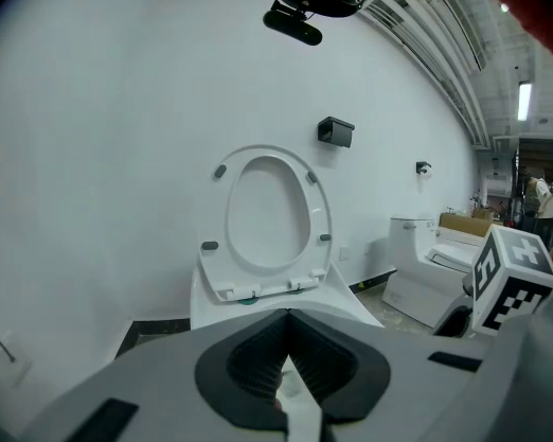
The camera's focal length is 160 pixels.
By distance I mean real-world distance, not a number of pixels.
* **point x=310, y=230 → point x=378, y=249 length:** 964 millimetres
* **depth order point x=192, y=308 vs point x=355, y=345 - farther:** point x=192, y=308
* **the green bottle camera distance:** not in frame
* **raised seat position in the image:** x=315, y=208
